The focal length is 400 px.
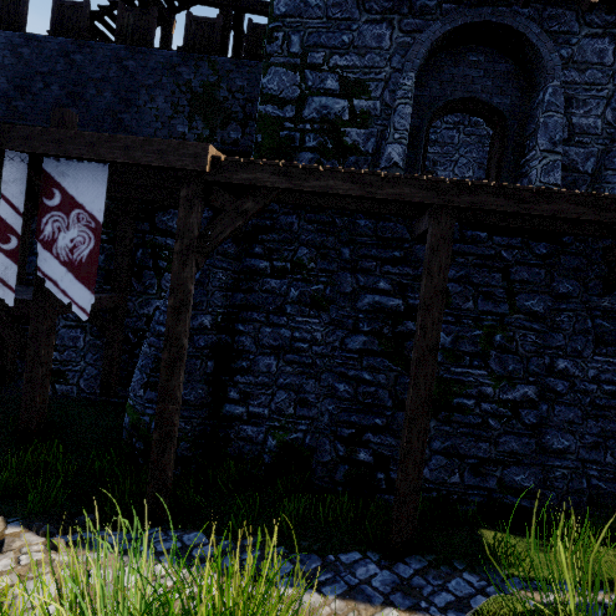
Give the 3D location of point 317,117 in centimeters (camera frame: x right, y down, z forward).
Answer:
(25, -435, 877)

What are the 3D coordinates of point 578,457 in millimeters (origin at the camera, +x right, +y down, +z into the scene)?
(5211, 2843, 7615)

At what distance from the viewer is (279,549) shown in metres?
6.32

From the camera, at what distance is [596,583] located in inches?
121

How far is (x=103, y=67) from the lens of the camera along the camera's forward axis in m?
11.1

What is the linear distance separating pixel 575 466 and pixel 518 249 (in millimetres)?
4352

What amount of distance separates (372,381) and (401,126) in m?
5.49

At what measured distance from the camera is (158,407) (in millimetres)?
6669

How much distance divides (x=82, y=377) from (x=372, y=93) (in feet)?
37.4

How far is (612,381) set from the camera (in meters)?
7.60

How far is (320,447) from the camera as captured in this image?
8229mm

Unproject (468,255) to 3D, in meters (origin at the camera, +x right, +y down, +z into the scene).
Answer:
(3.41, -1.13, 8.20)

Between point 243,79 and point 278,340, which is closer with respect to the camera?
point 278,340

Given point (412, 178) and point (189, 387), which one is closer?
point (412, 178)

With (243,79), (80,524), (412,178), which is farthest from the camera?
(243,79)

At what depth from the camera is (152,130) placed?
11212 millimetres

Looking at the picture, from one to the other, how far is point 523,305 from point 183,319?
6.62 m

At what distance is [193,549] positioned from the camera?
613cm

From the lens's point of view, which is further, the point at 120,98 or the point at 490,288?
the point at 120,98

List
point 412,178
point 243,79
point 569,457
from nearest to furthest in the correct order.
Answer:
point 412,178 → point 569,457 → point 243,79

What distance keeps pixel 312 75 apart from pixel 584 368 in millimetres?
8501

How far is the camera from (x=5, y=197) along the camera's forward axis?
6719 millimetres

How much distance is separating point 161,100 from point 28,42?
13.4 ft
